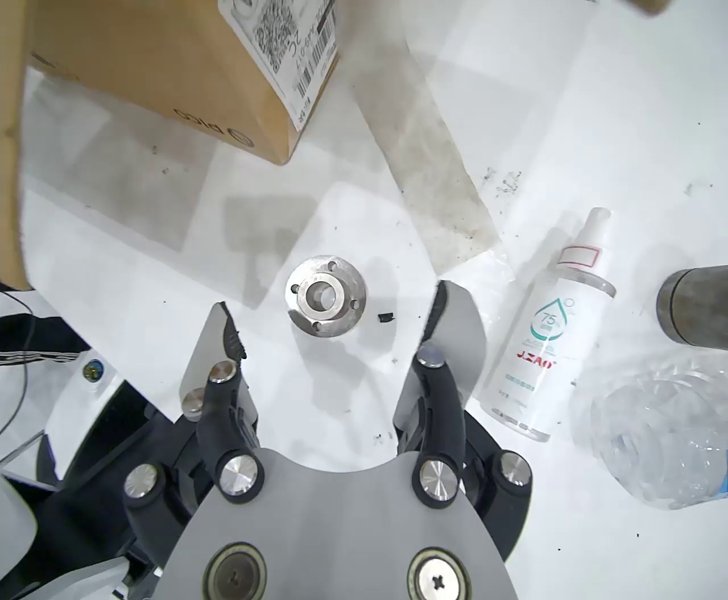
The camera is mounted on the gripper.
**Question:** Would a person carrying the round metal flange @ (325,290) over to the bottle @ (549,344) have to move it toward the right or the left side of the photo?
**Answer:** Right

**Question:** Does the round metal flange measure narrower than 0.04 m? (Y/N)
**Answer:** N

